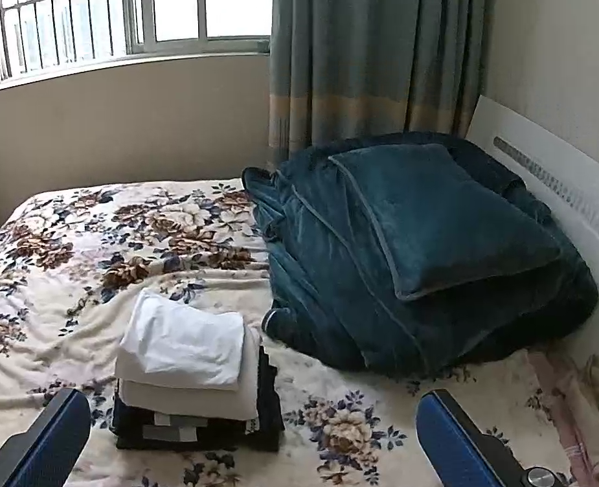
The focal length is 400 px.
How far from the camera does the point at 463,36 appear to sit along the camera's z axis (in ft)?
3.85

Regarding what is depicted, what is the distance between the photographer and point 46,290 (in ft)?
2.61

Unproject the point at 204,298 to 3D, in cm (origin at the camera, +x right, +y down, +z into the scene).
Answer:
(-19.7, 11.6, 81.0)

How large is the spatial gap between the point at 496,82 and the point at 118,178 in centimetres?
145.1

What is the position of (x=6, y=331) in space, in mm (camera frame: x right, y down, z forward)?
(-633, 182, 677)

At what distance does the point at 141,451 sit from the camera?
20.20 inches

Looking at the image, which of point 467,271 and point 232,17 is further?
point 232,17

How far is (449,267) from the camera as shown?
61.6 centimetres

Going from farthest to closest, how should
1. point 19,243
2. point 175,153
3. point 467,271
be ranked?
point 175,153 → point 19,243 → point 467,271

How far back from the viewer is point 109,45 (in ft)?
4.30

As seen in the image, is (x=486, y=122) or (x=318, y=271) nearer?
(x=318, y=271)

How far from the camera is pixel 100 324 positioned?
2.362ft

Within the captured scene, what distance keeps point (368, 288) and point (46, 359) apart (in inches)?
24.66

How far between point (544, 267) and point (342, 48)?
35.94 inches

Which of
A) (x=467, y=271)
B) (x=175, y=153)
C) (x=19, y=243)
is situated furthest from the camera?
(x=175, y=153)

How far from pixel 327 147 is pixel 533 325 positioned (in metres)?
0.71

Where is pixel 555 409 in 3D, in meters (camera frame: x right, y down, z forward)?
(0.523, 0.309, 0.620)

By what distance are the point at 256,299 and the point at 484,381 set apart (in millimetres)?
497

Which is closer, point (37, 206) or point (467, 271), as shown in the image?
point (467, 271)

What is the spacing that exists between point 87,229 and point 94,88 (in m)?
0.60

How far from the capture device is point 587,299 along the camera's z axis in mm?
685

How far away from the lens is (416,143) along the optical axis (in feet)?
3.67

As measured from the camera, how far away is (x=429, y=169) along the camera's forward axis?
874 millimetres
